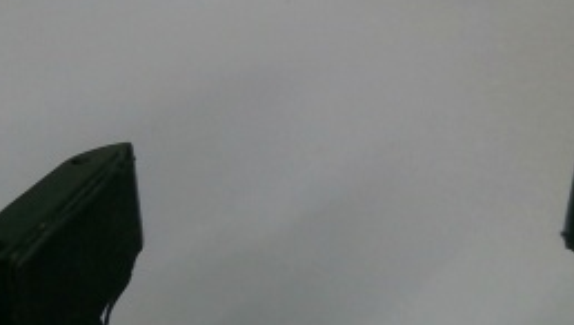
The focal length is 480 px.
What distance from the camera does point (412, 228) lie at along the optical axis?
0.176 metres

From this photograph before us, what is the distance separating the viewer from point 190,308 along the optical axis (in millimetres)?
154

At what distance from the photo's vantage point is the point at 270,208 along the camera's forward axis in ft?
0.578

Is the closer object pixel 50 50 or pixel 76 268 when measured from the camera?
pixel 76 268

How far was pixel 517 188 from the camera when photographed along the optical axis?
0.189 metres

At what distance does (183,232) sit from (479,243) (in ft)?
0.346

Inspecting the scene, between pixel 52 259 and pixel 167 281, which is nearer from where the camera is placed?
pixel 52 259

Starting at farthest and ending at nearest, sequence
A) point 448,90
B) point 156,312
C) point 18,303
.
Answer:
point 448,90
point 156,312
point 18,303

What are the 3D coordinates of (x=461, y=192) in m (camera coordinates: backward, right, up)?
(-0.186, 0.068, -0.012)

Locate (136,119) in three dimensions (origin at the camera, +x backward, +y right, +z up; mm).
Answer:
(-195, -60, 18)

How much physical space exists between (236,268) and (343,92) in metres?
0.092

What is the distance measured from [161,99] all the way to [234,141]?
0.123 feet

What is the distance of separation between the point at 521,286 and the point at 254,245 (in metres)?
0.093

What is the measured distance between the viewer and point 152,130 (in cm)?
19.2

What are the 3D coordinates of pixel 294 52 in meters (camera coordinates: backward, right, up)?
(-0.224, 0.004, 0.052)

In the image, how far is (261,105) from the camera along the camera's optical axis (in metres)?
0.204

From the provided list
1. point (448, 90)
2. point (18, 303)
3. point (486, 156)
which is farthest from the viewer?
point (448, 90)

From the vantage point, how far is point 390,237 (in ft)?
0.568

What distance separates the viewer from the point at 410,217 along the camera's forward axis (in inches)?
7.02

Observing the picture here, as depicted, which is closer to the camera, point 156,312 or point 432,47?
point 156,312

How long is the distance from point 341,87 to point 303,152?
41 mm

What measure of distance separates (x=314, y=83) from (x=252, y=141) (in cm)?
4.3

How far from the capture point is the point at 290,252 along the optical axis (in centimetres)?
16.7
